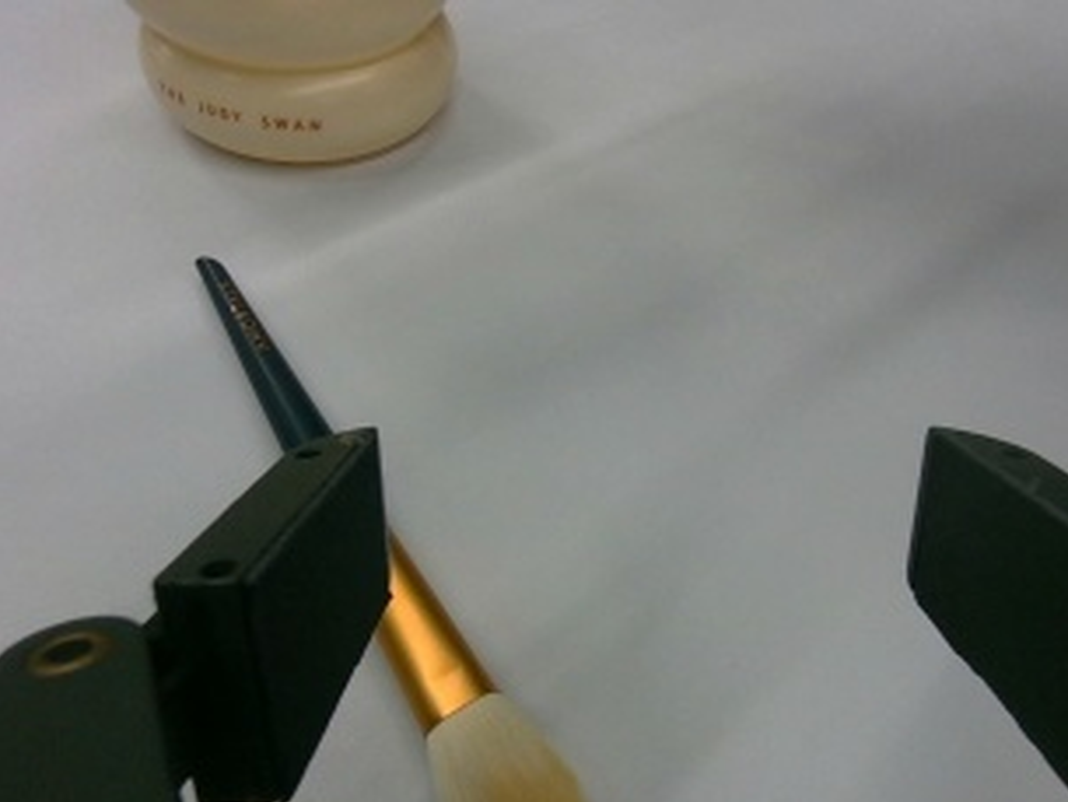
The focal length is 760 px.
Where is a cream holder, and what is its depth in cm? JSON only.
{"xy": [337, 113], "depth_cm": 23.4}
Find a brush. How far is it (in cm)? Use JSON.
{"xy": [502, 775], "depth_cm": 13.2}
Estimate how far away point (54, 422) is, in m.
0.178
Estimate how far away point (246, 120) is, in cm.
23.1
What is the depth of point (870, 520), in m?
0.191
